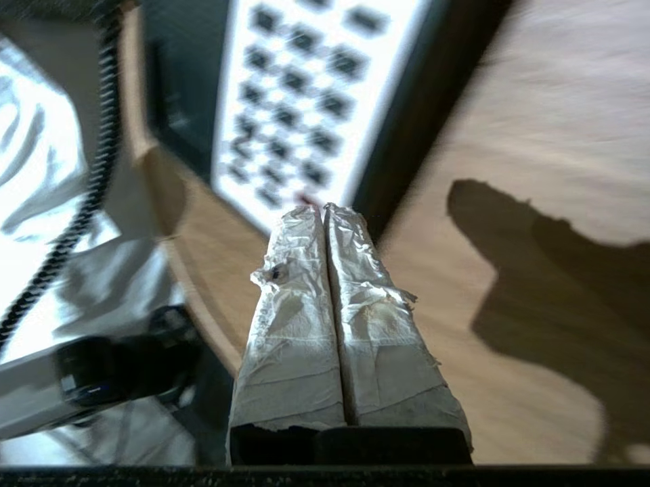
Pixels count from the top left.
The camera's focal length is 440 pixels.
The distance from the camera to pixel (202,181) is 222 mm.
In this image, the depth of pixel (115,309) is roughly 719 mm.
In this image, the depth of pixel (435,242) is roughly 188 mm.
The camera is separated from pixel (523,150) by 157 mm.
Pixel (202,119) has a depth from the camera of 196 mm.
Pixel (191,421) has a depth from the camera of 571 mm.
